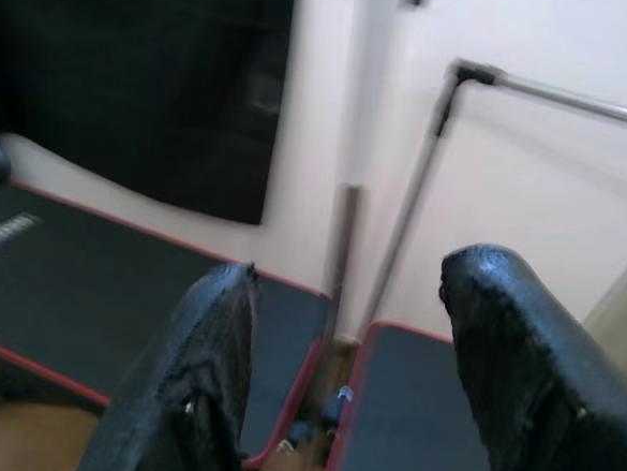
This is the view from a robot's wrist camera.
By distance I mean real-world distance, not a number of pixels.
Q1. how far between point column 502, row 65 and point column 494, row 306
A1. 747 mm

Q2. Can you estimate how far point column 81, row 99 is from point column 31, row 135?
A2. 175 mm

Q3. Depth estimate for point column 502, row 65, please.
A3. 711 mm

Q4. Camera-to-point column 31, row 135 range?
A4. 946 mm

